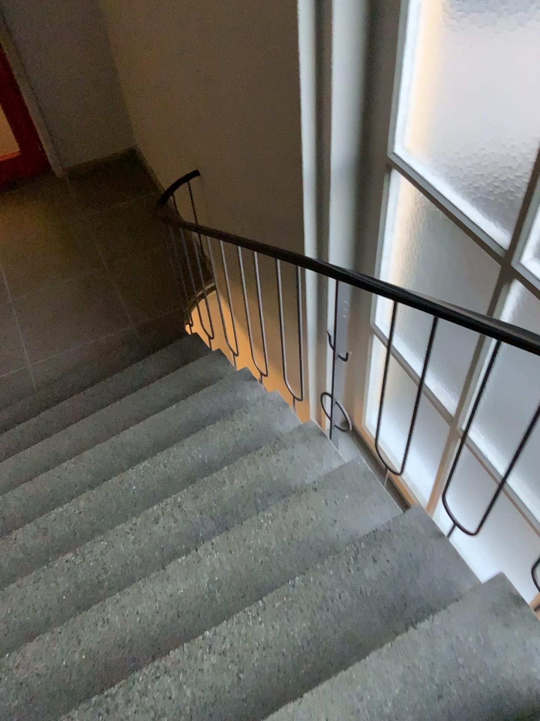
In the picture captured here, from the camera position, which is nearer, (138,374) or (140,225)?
(138,374)

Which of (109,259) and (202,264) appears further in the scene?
(109,259)

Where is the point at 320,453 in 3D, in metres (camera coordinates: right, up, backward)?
(0.21, -0.41, -2.44)

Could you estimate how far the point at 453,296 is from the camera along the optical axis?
7.08 ft

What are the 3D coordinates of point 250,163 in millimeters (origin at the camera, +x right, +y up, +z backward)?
(-83, 851, -2707)

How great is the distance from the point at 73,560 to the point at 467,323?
5.69 ft

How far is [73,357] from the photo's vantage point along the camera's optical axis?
157 inches

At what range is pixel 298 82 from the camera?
200 centimetres

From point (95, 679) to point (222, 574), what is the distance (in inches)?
18.8

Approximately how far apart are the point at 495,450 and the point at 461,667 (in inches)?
33.9

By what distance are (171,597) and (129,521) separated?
1.68 ft

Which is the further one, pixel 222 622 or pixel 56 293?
pixel 56 293

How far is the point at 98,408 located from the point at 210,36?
1974 millimetres

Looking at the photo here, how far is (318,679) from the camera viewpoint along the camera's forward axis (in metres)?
1.63

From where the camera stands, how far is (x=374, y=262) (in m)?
2.47

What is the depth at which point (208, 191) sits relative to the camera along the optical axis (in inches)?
143

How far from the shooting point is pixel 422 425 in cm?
253

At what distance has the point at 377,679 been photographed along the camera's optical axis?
4.85 feet

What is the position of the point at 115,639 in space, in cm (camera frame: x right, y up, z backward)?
(-48, -89, -188)

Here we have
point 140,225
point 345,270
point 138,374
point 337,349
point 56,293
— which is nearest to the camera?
point 345,270

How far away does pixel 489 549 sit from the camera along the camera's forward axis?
240 centimetres

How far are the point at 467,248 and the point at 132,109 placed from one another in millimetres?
3565

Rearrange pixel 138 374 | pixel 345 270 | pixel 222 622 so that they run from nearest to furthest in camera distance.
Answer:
1. pixel 222 622
2. pixel 345 270
3. pixel 138 374
